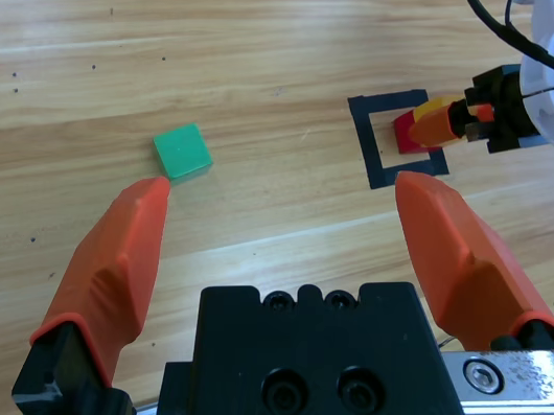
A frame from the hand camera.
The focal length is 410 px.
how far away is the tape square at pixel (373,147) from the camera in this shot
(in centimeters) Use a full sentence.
Seen from the camera, the tape square at pixel (373,147) lies at a depth of 44.5 centimeters.
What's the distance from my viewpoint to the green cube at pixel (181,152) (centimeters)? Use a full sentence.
The distance between the lens and the green cube at pixel (181,152) is 35.4 centimeters.
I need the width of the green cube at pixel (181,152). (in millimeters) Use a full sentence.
The true width of the green cube at pixel (181,152) is 42 millimeters.
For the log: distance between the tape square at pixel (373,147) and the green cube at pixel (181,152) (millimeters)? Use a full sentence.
The green cube at pixel (181,152) lies at a distance from the tape square at pixel (373,147) of about 212 millimeters.
